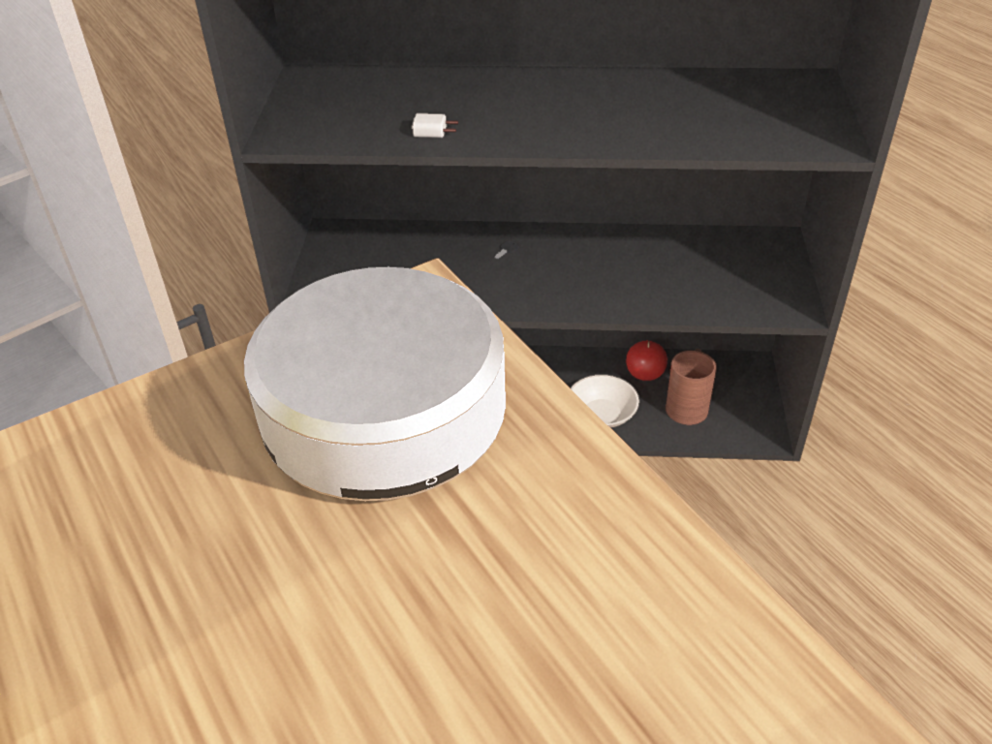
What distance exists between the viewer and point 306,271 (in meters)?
1.41

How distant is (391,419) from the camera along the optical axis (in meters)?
0.29

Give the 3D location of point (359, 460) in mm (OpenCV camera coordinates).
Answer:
(-41, 27, 296)

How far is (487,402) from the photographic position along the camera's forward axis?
0.31 meters

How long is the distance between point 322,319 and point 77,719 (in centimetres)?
13.9

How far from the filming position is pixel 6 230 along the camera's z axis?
130.4cm

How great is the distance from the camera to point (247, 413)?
34.5 centimetres

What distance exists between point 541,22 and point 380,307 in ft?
3.42

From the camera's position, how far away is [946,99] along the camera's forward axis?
2264mm

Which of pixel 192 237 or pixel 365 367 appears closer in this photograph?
pixel 365 367

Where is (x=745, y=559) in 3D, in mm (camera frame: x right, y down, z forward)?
(344, 258, 1347)

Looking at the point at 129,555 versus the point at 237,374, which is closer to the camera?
the point at 129,555

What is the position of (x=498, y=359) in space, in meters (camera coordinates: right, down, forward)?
(0.001, -0.004, 0.315)

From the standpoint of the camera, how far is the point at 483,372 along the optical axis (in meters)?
0.31

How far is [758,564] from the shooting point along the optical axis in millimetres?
1341

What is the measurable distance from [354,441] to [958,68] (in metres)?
2.50

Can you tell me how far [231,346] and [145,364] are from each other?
2.309 ft

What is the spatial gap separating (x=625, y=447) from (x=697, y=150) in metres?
0.89

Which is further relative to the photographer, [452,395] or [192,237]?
[192,237]

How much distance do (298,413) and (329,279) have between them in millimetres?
65

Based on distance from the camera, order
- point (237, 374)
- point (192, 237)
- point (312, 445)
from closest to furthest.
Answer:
1. point (312, 445)
2. point (237, 374)
3. point (192, 237)

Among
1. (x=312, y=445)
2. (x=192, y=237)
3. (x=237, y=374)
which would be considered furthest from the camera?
(x=192, y=237)

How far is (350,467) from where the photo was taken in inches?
11.78
